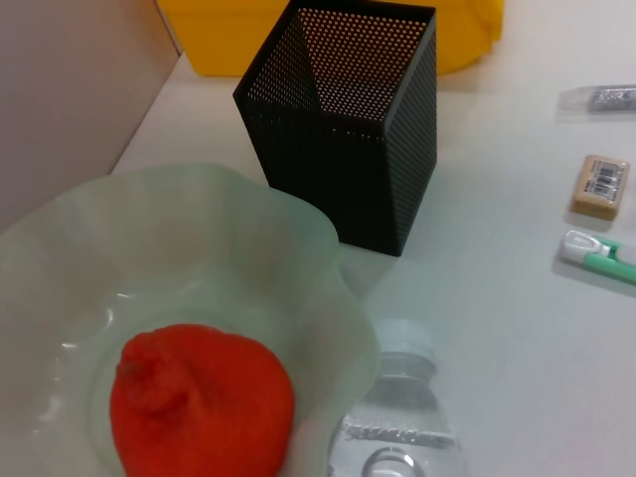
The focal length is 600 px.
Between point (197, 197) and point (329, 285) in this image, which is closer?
point (329, 285)

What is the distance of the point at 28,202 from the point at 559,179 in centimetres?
29.9

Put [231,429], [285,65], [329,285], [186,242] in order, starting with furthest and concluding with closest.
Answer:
1. [186,242]
2. [285,65]
3. [329,285]
4. [231,429]

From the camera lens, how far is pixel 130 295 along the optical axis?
34.6 cm

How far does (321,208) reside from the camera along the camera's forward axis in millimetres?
319

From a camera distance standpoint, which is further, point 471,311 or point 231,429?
point 471,311

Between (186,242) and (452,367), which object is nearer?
(452,367)

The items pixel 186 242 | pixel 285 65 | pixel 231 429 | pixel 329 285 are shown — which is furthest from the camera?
pixel 186 242

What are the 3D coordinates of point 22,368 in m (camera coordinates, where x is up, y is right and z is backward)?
(-0.065, -0.148, -0.313)

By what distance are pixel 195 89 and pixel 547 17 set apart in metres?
0.25

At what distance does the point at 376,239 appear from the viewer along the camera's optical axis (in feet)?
1.08

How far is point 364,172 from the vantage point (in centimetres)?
27.6

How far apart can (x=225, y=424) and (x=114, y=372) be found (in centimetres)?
11.2

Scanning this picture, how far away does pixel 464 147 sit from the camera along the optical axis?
0.37m

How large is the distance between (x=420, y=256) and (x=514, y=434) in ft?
0.34

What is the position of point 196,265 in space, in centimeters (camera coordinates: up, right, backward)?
(-1.4, -6.5, -34.3)

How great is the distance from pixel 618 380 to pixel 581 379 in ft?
0.05

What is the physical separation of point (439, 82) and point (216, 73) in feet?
0.51

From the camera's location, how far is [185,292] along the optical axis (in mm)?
344

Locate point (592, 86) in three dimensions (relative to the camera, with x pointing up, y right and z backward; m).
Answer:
(0.091, 0.167, -0.363)

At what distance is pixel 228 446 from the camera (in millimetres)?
239

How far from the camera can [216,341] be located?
27.2 centimetres

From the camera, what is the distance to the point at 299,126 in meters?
0.26
